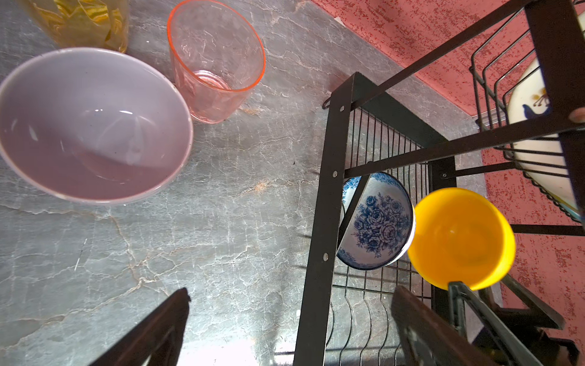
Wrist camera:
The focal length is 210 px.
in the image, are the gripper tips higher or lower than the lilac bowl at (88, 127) Lower
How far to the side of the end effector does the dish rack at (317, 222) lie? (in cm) Right by 3.8 cm
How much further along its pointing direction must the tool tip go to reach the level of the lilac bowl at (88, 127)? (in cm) Roughly 14.1 cm
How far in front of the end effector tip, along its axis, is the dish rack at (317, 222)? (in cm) Roughly 15.1 cm
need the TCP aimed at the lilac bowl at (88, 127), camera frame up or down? Up
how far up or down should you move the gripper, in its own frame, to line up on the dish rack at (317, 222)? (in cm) Down by 7.3 cm
